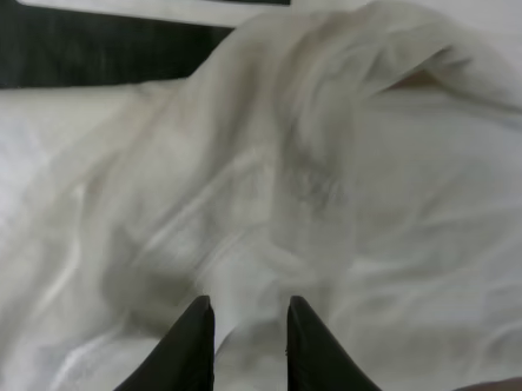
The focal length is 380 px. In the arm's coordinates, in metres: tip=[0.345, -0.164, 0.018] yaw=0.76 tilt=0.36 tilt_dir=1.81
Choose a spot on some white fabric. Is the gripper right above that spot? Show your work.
White fabric: at (354, 172)
Spot straight below the gripper: (238, 282)
Error right in the image ≈ 0.037 m
Error up in the image ≈ 0.033 m
Image right, in the arm's axes = (cos(yaw), sin(yaw)) = (cos(0.76), sin(0.76)) = (0.725, 0.689)
Image up, in the arm's axes = (-sin(yaw), cos(yaw)) = (-0.689, 0.725)
Move = error right × image right + error up × image up = 0.037 × (0.725, 0.689) + 0.033 × (-0.689, 0.725) = (0.004, 0.049) m
Goal = tip + move = (0.345, -0.164) + (0.004, 0.049) = (0.349, -0.115) m
Length of the move = √(0.004² + 0.049²) = 0.049 m
Lined up (within 0.02 m)? 0.049 ≥ 0.02, so no
